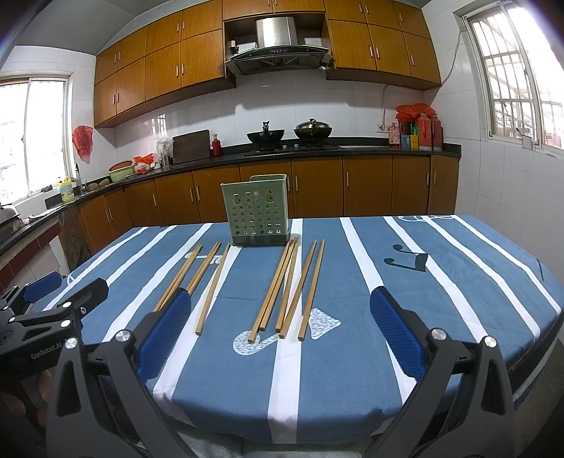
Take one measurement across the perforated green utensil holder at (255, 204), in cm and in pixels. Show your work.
True size ~ 13.0 cm
Edge pixels: (226, 212), (287, 209)
Apparent size = sqrt((287 - 226)**2 + (212 - 209)**2) = 61 px
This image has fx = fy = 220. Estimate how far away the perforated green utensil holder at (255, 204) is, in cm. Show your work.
Depth = focal length * true size / apparent size = 220 * 13.0 / 61 = 46.9 cm
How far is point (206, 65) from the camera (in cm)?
135.4
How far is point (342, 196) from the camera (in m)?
1.58
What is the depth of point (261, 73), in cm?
170.3
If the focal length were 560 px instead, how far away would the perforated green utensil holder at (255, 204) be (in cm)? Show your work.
Depth = focal length * true size / apparent size = 560 * 13.0 / 61 = 119.3 cm
